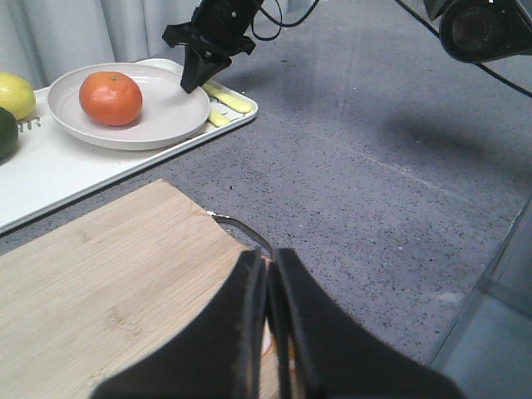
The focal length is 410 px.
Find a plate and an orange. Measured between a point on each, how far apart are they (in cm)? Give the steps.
Plate: at (172, 116), depth ≈ 56.4 cm
Orange: at (110, 95), depth ≈ 48.5 cm
Offset in the image plane ≈ 5.7 cm
Depth offset = 56.4 - 48.5 = 7.9 cm
Total distance = √(offset in the image plane² + depth offset²) = √(5.7² + 7.9²) = 9.7 cm
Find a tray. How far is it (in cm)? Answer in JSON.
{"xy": [54, 168], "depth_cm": 46.3}
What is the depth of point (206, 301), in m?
0.309
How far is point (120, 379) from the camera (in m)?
0.061
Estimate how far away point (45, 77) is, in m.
0.675
